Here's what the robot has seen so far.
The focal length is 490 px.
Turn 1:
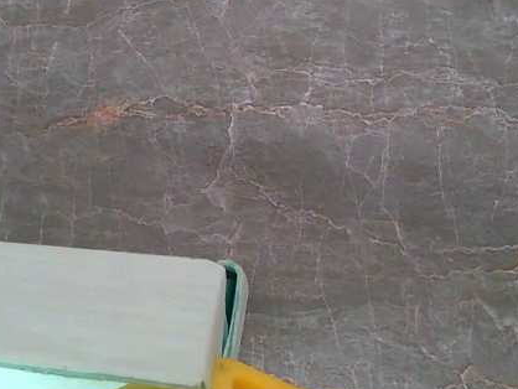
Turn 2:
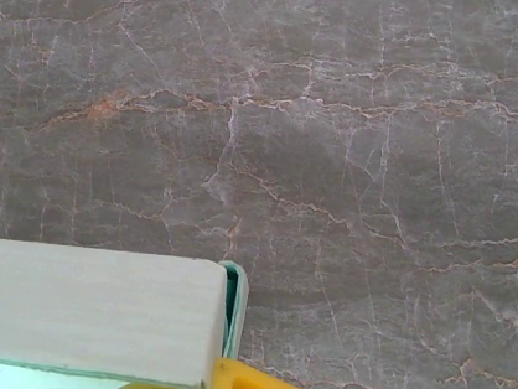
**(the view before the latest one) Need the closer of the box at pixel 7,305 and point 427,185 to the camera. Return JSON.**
{"result": "box at pixel 7,305"}

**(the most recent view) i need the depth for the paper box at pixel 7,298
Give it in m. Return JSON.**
{"result_m": 0.085}

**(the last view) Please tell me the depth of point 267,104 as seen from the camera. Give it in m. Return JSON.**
{"result_m": 0.227}

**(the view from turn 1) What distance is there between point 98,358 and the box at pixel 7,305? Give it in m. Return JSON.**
{"result_m": 0.022}

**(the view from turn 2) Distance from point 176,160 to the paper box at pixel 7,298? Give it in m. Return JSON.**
{"result_m": 0.140}

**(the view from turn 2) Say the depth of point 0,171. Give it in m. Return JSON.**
{"result_m": 0.217}

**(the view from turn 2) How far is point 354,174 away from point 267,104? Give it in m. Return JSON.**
{"result_m": 0.051}

